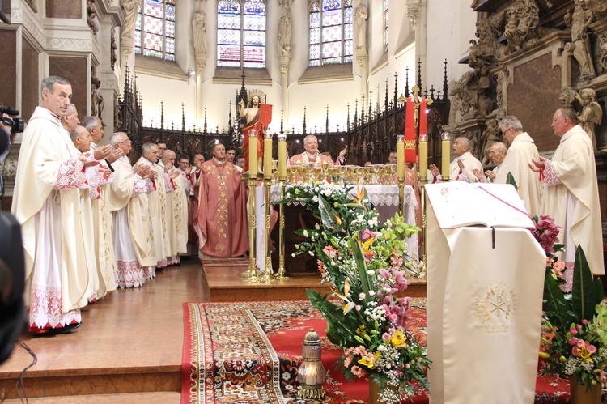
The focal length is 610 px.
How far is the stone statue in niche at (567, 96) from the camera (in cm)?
756.6
